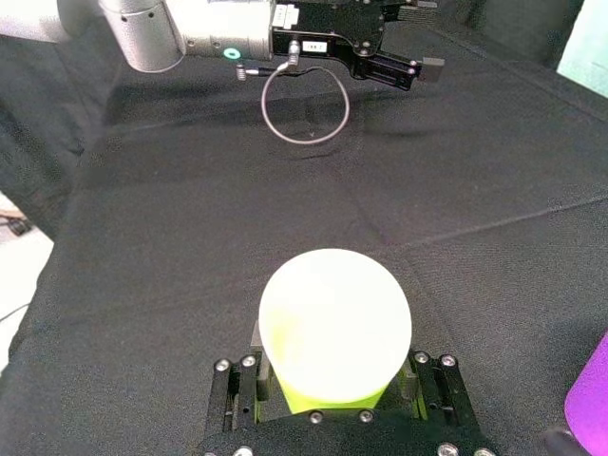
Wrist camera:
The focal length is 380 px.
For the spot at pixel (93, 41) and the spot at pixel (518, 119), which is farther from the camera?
spot at pixel (93, 41)
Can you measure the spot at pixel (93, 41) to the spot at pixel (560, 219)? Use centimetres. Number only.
86.5
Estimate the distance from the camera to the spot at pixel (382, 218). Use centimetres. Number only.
30.6
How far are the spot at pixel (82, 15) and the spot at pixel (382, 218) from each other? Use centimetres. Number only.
31.7
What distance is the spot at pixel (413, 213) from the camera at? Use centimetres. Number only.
30.9
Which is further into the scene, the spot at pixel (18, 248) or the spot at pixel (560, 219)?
spot at pixel (18, 248)
